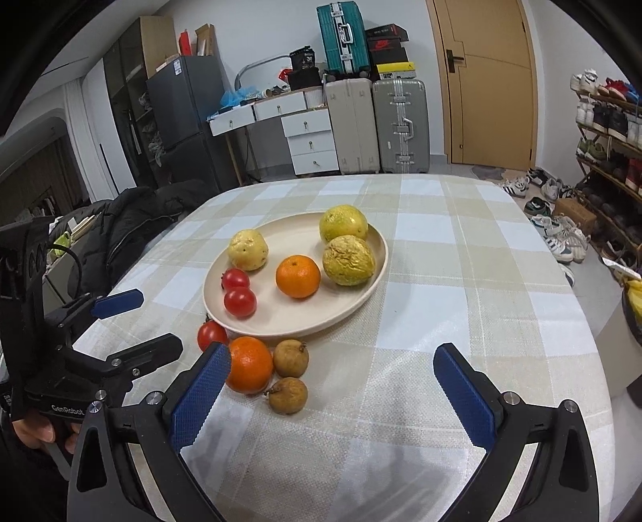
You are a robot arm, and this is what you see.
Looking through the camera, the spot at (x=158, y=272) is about 42.1cm away.
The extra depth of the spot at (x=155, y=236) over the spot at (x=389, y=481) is 68.5cm.
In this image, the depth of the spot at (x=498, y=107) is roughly 178.8cm.
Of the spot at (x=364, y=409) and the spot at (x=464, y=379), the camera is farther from the spot at (x=364, y=409).
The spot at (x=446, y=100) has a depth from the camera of 193.6cm.
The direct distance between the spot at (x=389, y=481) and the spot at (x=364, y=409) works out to 6.7cm.
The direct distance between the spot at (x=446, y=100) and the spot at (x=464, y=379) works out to 294.6cm.
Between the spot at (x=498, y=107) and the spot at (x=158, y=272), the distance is 325.8cm.
